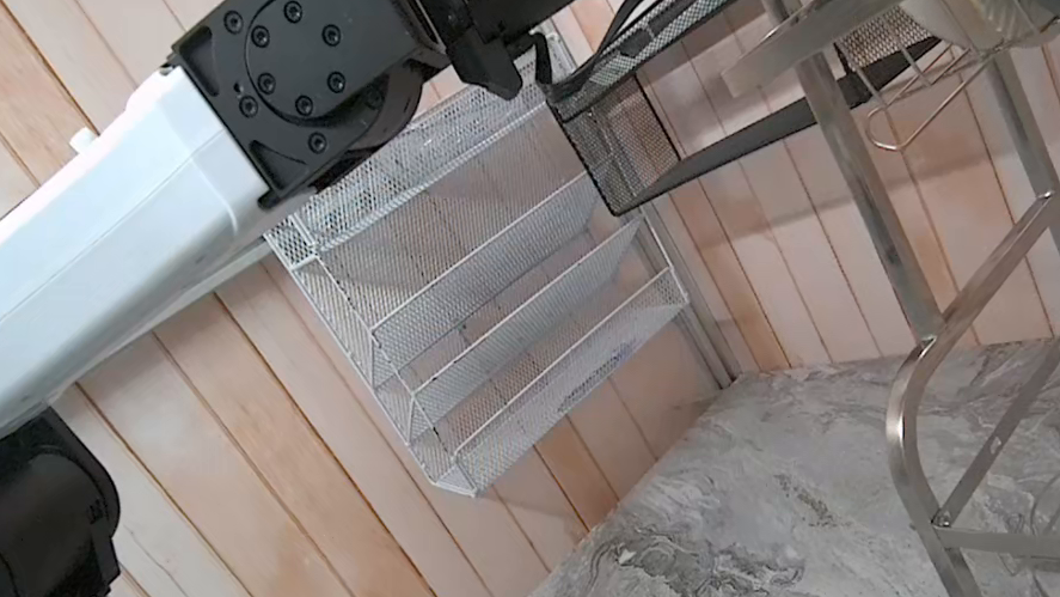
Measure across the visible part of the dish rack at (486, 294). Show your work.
Real size ≈ 30.9 cm
Edge pixels: (359, 374), (598, 193)
Size in the image = √((598 − 359)² + (374 − 193)²) = 300 px
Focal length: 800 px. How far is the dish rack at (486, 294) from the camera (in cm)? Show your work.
Distance from the camera = focal length × real size / size in the image = 800 × 30.9 / 300 = 82.4 cm
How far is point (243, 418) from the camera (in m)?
0.81
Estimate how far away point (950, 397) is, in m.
0.70
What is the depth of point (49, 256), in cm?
29.9
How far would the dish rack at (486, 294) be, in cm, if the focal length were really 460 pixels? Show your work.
Distance from the camera = focal length × real size / size in the image = 460 × 30.9 / 300 = 47.4 cm
